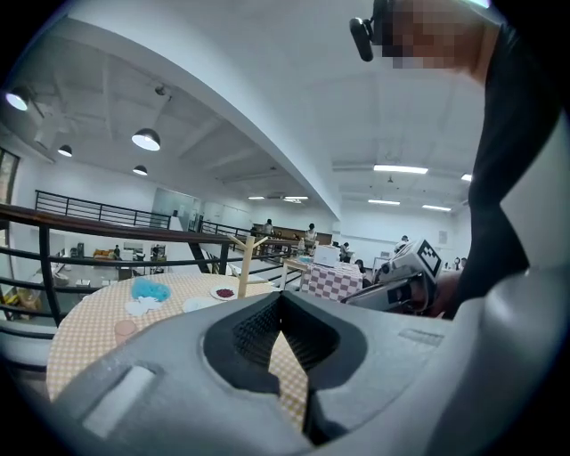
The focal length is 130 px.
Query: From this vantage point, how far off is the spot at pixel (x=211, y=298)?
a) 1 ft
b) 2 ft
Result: b
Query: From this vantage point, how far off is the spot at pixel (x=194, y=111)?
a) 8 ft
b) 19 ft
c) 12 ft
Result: a
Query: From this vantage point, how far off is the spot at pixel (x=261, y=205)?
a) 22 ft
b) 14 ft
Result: a
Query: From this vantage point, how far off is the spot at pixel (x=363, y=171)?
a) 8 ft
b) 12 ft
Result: b
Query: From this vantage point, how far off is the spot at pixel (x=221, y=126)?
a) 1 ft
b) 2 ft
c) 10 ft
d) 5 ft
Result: c
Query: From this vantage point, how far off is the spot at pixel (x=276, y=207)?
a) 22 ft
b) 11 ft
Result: a
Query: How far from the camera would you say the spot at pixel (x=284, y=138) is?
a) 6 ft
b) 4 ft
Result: a
